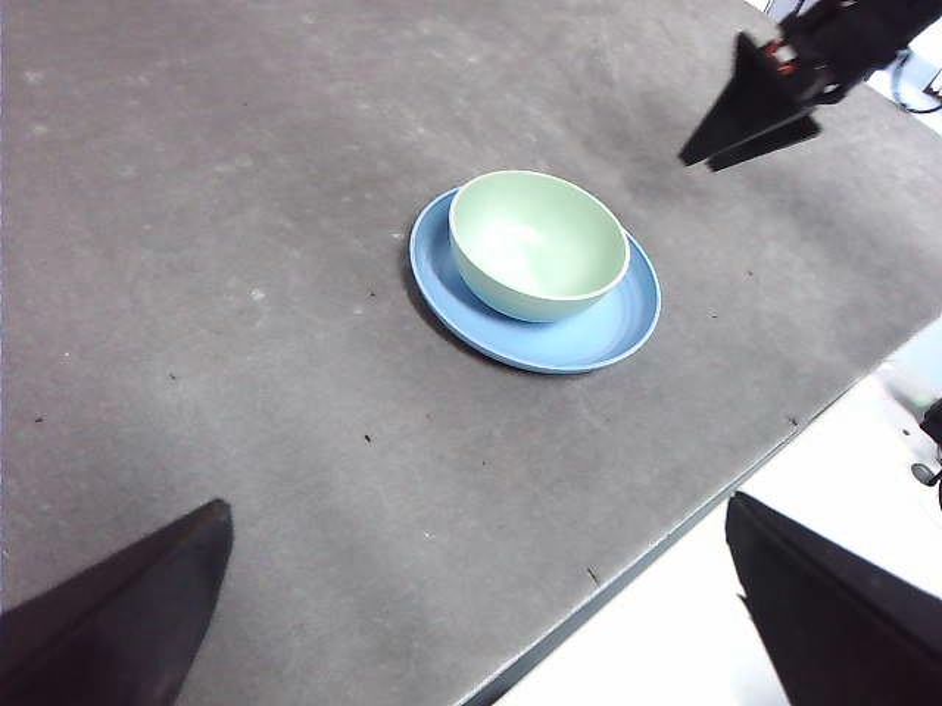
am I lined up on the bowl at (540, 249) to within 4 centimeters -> No.
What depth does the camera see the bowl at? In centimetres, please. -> 55 centimeters.
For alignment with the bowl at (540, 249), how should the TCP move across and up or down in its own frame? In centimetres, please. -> 5 centimeters to the right / 4 centimeters down.
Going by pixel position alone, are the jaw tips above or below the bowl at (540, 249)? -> Below.
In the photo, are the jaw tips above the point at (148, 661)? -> Yes.
